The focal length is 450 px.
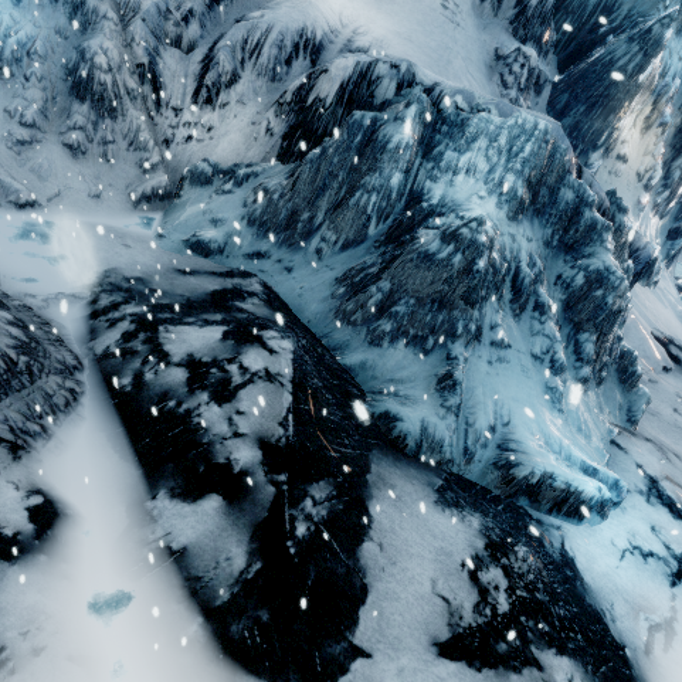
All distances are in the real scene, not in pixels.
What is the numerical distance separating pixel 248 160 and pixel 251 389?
8.50m

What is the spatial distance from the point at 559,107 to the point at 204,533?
23322mm

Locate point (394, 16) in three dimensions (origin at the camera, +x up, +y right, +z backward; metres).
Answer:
(11.73, 1.83, -18.06)

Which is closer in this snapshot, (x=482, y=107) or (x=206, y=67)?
(x=482, y=107)

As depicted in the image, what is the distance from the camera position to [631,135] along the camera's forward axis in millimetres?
22877

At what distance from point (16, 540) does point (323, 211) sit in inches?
360

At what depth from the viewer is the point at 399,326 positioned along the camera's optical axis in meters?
9.47

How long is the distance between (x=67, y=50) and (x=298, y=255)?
7700 mm

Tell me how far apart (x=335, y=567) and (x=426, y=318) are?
556cm

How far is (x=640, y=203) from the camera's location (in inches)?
925

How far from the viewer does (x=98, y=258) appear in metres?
9.26

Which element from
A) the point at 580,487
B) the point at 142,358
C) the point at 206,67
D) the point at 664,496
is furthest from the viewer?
the point at 206,67

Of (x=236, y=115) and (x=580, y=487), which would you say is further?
(x=236, y=115)

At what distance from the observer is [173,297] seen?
28.3 feet

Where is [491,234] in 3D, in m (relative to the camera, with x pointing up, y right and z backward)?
(2.15, 3.06, -10.05)

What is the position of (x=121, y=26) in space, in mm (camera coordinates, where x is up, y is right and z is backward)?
(7817, -5559, -11646)

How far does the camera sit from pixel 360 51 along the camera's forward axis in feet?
50.1

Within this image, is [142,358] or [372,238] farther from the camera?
[372,238]

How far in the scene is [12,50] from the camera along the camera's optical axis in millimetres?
10501

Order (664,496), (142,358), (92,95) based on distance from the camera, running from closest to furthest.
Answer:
(142,358)
(664,496)
(92,95)

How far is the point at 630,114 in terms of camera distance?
22348 millimetres

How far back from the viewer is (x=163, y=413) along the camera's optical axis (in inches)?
243

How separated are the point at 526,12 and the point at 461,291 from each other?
1718 centimetres
